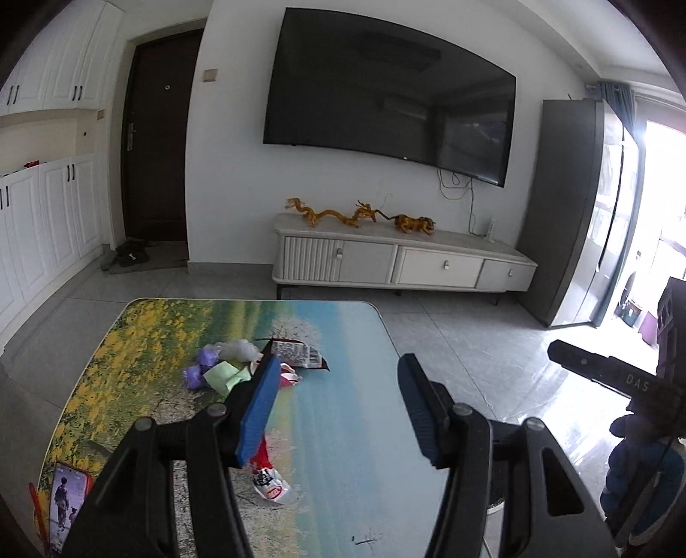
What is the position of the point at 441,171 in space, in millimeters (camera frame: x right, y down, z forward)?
(655, -748, 1476)

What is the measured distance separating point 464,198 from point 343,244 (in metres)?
0.970

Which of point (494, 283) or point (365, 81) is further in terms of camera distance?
point (494, 283)

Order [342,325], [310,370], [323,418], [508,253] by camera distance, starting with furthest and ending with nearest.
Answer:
1. [508,253]
2. [342,325]
3. [310,370]
4. [323,418]

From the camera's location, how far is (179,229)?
77.49 inches

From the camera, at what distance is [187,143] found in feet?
3.861

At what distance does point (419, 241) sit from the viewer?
1.383 meters

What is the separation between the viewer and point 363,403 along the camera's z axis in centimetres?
36.1

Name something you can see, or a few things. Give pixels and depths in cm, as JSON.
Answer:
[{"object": "flattened red-and-white packet", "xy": [268, 477], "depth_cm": 22.6}]

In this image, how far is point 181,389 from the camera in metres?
0.327

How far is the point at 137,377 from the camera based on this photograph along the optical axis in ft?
1.047

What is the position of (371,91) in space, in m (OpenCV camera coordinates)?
(0.176, -1.068, 1.122)

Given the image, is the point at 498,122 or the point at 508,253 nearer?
the point at 498,122

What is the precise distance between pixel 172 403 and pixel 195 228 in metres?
1.421

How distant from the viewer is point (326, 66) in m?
1.018

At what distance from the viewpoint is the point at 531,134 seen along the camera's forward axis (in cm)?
137.4

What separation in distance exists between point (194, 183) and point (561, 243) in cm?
246.5

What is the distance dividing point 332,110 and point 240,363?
1314 mm
